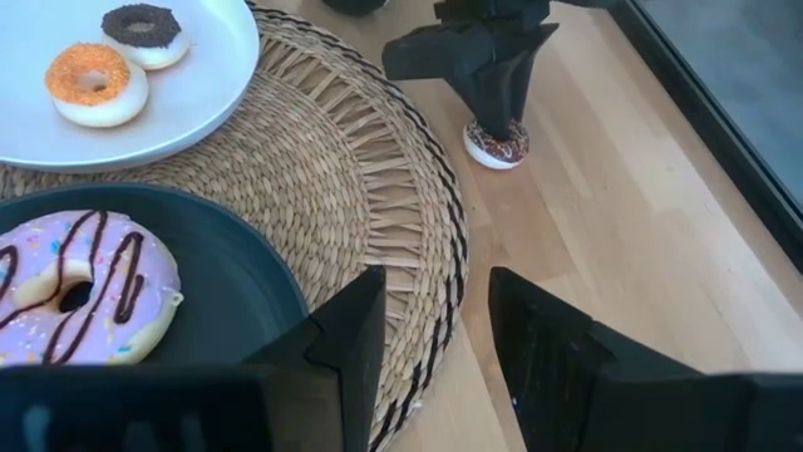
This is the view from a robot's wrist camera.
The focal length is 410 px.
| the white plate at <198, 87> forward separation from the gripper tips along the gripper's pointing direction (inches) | 7.6 |
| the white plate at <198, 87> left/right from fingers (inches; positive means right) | -5.9 |
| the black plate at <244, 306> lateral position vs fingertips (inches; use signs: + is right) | -3.7 |
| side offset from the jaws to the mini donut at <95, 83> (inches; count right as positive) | -7.6 |
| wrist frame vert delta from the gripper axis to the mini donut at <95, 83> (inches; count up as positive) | 2.0 |
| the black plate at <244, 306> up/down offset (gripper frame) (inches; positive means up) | -2.3 |
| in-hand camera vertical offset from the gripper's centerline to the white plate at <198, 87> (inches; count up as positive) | 1.8 |
